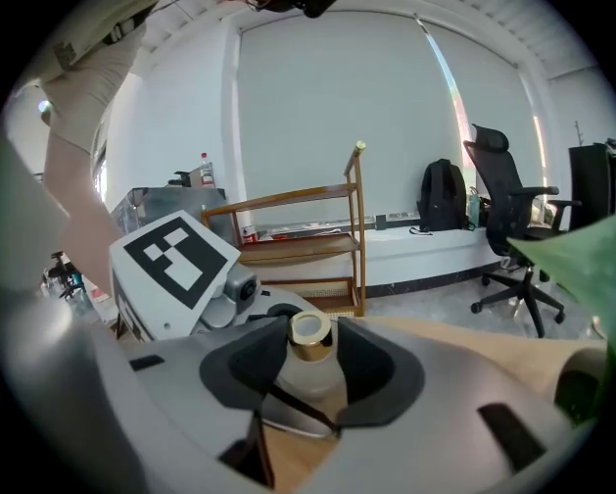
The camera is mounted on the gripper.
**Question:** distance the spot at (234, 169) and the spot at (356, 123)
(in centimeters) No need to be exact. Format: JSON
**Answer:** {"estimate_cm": 88}

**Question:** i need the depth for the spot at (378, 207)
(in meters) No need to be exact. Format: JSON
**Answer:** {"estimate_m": 0.95}

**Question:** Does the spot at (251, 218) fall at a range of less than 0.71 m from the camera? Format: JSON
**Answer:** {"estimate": false}

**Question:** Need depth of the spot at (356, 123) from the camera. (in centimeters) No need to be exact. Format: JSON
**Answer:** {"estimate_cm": 79}

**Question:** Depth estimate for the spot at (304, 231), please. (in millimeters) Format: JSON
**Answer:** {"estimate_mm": 1067}

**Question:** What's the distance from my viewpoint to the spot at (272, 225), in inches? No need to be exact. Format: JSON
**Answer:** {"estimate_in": 42}

